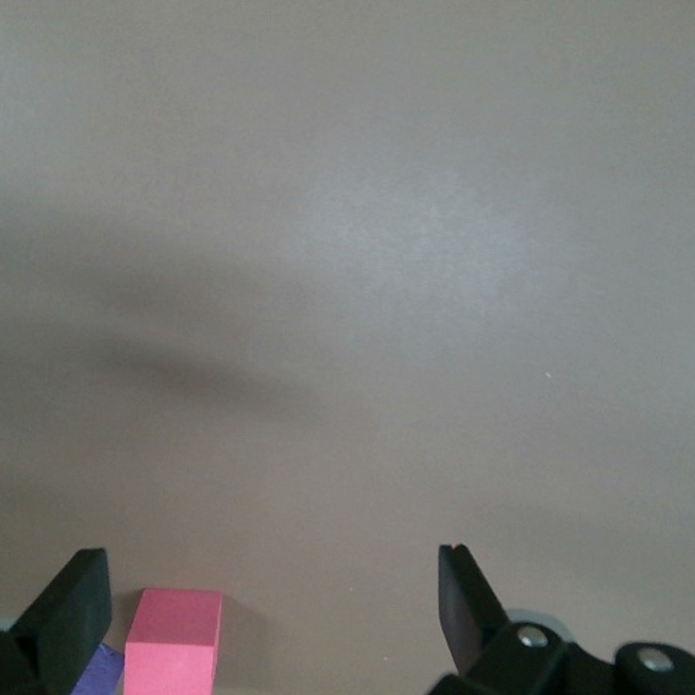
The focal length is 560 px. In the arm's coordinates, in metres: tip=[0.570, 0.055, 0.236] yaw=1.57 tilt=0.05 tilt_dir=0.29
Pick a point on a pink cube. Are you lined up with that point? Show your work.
Pink cube: at (171, 650)
Going straight down, the gripper lands at: (287, 378)
Gap right in the image ≈ -0.080 m
Gap up in the image ≈ -0.172 m
Image right, in the arm's axes = (cos(yaw), sin(yaw)) = (cos(1.57), sin(1.57)) = (0.001, 1.000)
Image up, in the arm's axes = (-sin(yaw), cos(yaw)) = (-1.000, 0.001)
Move = gap right * image right + gap up * image up = -0.080 * (0.001, 1.000) + (-0.172) * (-1.000, 0.001) = (0.172, -0.080) m
Goal = tip + move = (0.570, 0.055) + (0.172, -0.080) = (0.742, -0.025) m
Distance to move = sqrt(0.172^2 + (-0.080)^2) = 0.190 m
Lined up (within 0.02 m)? 0.190 >= 0.02, so no
